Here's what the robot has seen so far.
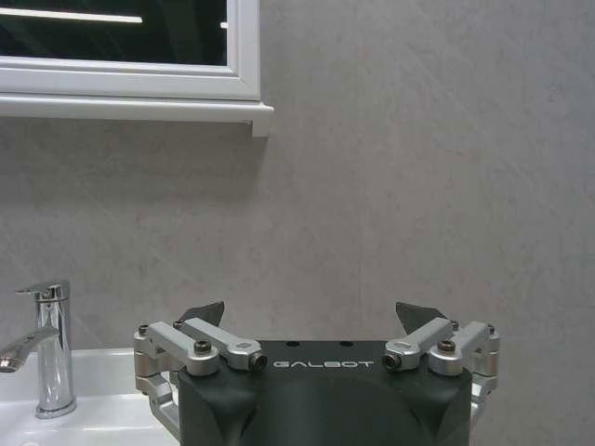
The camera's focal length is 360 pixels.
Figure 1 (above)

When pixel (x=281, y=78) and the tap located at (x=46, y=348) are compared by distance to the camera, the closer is the tap located at (x=46, y=348).
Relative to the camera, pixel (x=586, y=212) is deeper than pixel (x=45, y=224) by 11.9 cm.
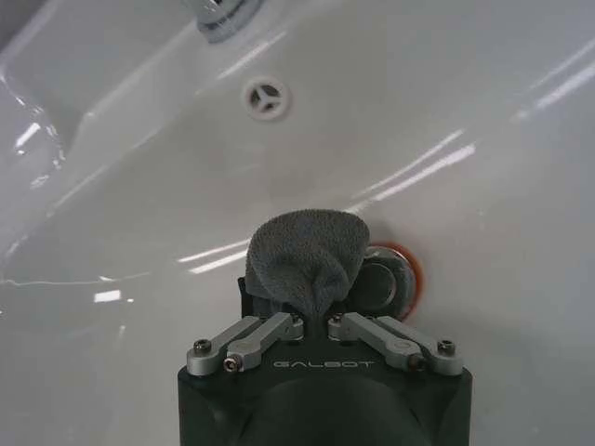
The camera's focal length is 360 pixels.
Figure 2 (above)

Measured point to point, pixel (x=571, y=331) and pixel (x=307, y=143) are 19.1 cm apart.
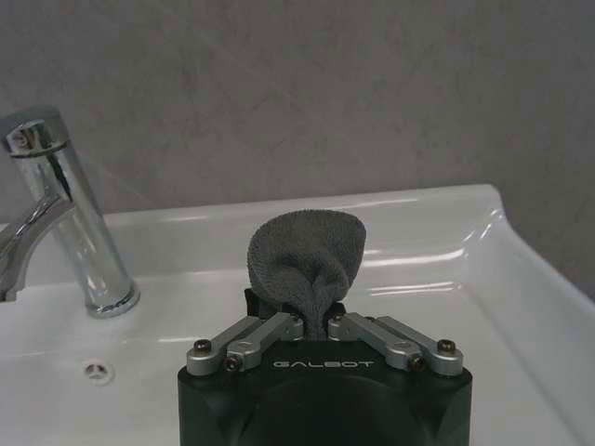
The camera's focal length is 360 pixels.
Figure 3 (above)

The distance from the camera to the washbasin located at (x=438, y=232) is 38.4 cm.
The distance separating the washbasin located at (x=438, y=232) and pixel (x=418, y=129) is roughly 11.0 cm.
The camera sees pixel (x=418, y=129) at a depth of 37.0 cm.
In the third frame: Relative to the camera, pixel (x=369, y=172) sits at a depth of 38.9 cm.
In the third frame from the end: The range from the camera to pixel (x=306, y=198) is 66.1 cm.
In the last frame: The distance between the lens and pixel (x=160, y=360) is 32.9 cm.
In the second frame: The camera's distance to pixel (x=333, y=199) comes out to 25.8 cm.
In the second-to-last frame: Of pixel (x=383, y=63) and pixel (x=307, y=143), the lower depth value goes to pixel (x=383, y=63).
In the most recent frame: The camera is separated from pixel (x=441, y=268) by 37.6 cm.
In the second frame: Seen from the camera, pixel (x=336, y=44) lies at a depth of 20.2 cm.
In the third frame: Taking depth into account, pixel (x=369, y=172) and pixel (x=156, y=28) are 24.2 cm apart.
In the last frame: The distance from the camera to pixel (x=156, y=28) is 30.8 cm.
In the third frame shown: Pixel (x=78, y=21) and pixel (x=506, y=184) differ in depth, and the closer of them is pixel (x=78, y=21).
